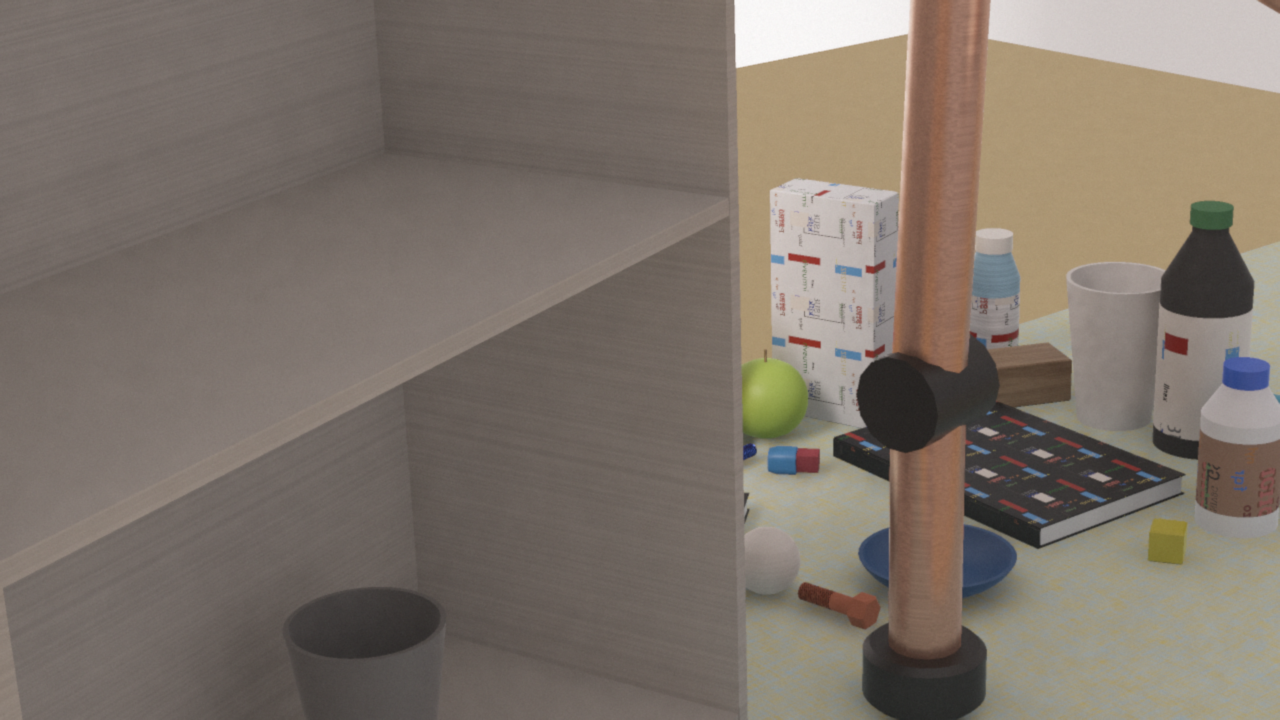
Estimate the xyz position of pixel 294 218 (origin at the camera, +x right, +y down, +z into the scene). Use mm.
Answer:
(-176, -72, 1075)

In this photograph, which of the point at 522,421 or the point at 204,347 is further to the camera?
the point at 522,421

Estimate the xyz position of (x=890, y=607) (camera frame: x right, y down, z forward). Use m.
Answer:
(0.142, 0.141, 1.195)

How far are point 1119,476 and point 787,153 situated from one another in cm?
467.5

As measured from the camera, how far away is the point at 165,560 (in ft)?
3.58

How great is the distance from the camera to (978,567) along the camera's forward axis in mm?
1367

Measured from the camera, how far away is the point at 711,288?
3.637 ft

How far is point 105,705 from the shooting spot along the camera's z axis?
1.07 m

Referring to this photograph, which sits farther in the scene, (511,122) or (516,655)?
(516,655)

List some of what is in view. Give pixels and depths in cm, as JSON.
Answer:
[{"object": "cup", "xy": [1114, 342], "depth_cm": 156.0}]

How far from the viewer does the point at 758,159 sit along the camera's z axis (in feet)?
19.82

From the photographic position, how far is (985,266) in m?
1.68

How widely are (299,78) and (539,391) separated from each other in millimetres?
220

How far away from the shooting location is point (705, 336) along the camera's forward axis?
1120 millimetres

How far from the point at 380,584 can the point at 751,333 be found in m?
3.39

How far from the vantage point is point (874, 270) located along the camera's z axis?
5.135ft

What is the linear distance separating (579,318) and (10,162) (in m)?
0.33

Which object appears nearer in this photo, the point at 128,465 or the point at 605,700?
the point at 128,465
